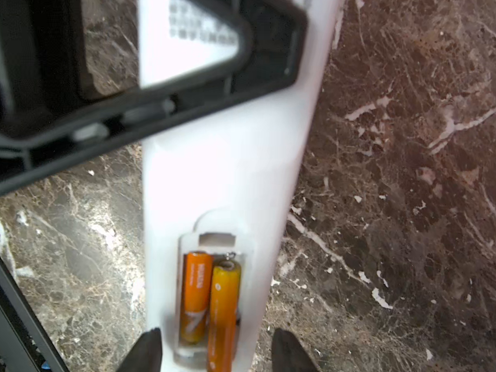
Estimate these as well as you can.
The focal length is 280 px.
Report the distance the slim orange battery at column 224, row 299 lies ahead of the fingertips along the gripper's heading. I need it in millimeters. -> 9 millimeters from the fingertips.
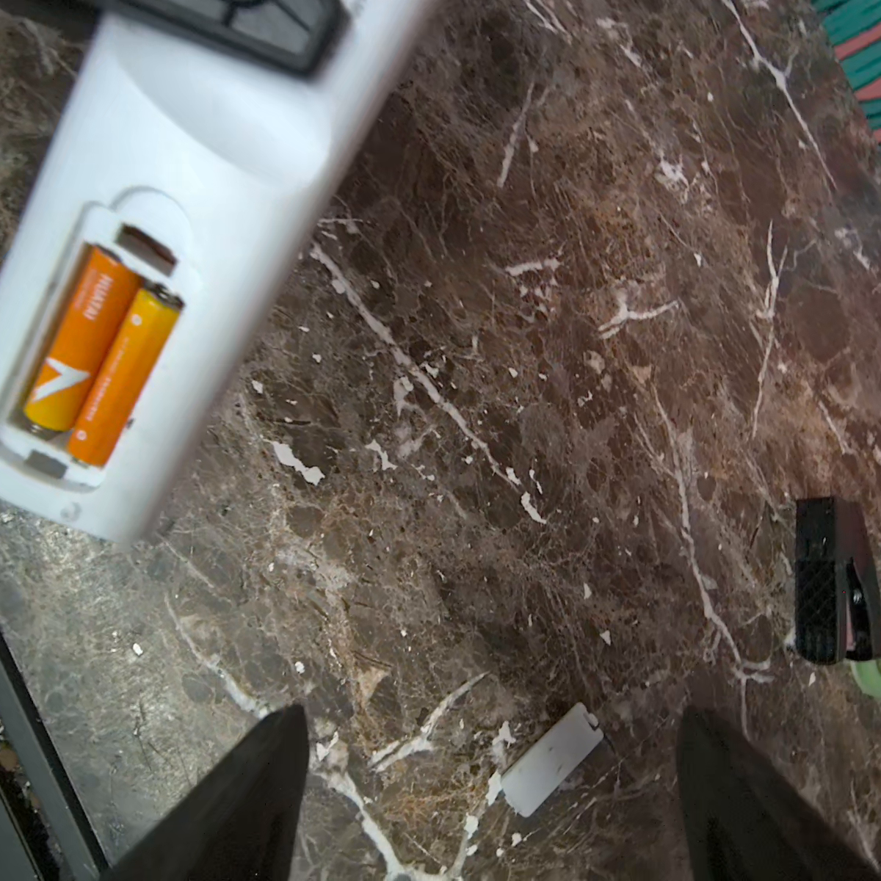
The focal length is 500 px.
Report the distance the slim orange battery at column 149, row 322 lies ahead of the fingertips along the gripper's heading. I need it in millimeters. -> 53 millimeters from the fingertips.
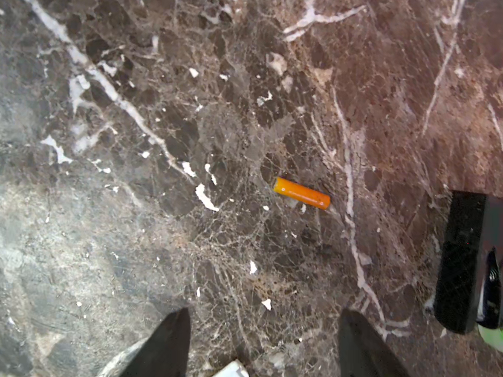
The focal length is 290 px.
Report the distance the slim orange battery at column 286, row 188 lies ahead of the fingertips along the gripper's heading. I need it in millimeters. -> 111 millimeters from the fingertips.
